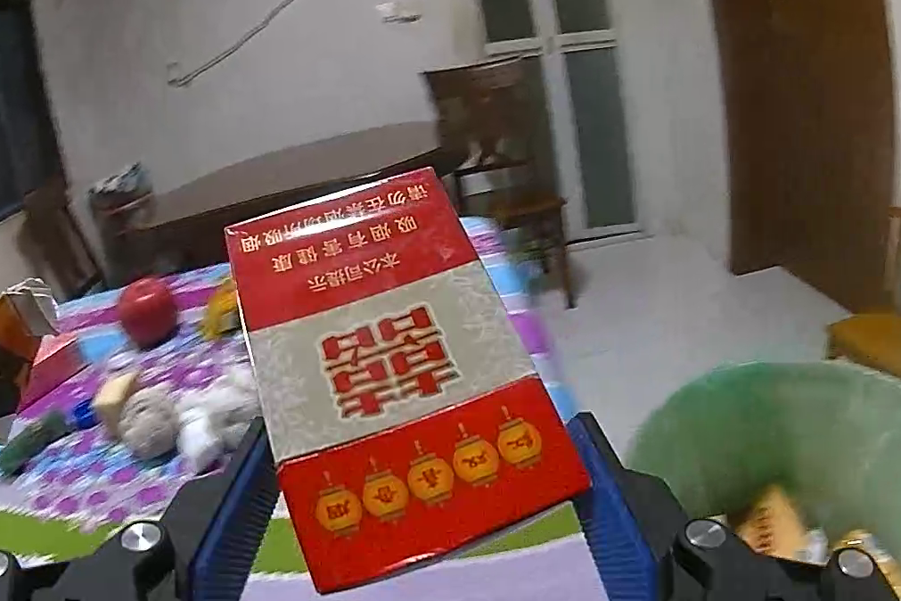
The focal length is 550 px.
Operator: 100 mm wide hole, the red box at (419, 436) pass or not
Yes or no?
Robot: yes
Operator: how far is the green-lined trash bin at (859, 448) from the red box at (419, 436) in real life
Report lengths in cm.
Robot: Roughly 34.8 cm in a straight line.
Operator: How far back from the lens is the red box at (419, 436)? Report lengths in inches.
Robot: Its depth is about 4.4 in.
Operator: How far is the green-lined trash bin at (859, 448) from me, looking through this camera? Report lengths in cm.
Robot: It's roughly 27.7 cm from the lens.
